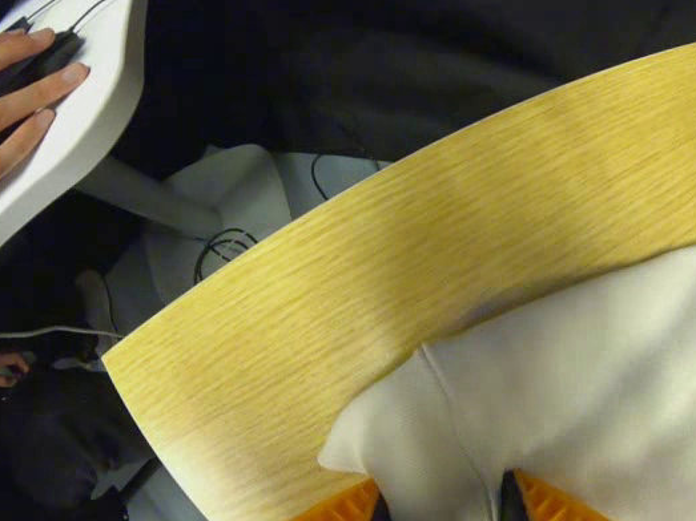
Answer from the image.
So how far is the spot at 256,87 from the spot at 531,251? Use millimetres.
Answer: 817 mm.
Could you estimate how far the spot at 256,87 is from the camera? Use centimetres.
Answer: 79.4 cm.
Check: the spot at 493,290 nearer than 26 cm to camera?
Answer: Yes.
